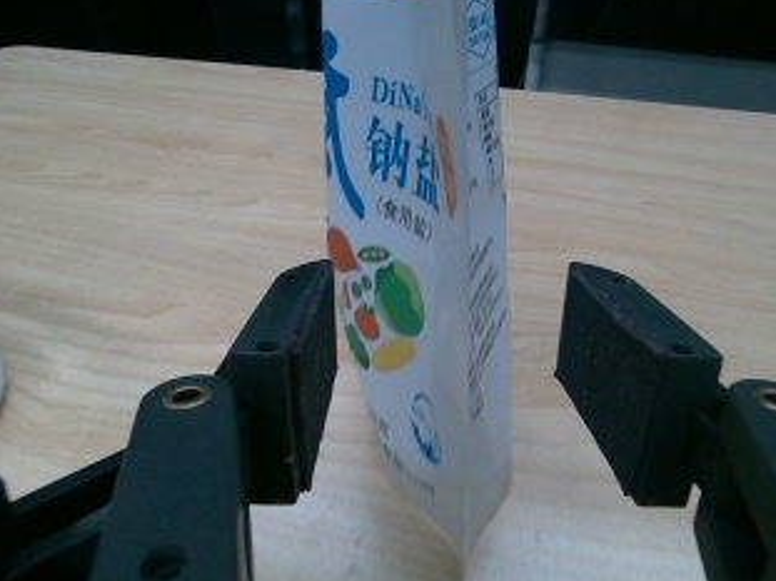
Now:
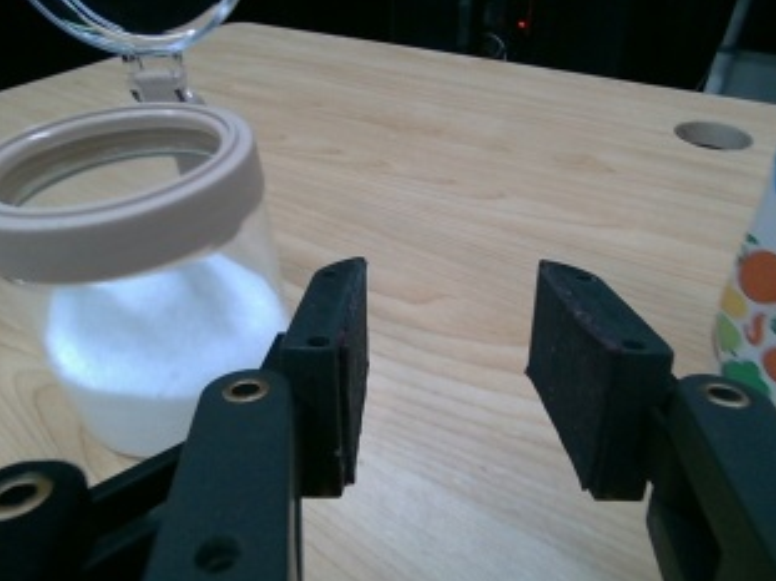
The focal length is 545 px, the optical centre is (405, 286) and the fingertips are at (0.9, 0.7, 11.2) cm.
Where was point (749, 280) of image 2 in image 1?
[334, 254]
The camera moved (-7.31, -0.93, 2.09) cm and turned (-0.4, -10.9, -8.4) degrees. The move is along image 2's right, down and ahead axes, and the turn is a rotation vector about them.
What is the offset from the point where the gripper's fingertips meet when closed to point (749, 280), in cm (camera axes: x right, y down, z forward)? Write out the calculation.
Match in image 1: (334, 254)
Lens distortion: small
With the camera's turn undone = (334, 254) rotated by (0.4, 10.9, 8.4) degrees = (443, 248)
Shift in x = 443 − 749 = -306 px
Pixels from centre = 443 − 405 = 38 px
Depth = (focal length × move right − pixels from centre × move ahead) / shift = (545 × (-7.31) − 38 × 2.09) / (-306) = (-3983.95 − 79.42) / (-306) = -4063.37 / (-306) = 13.3 cm
Right of the camera = (x − centre x) × depth / focal length = (749 − 405) × 13.3 / 545 = 8.4 cm
Down from the camera = (y − centre y) × depth / focal length = (280 − 286) × 13.3 / 545 = -0.1 cm
Offset = (right, down, depth) − fingertips = (8.4, -0.1, 13.3) − (0.9, 0.7, 11.2) = (7.5, -0.8, 2.1) cm
Is that point where the fingertips would close? no
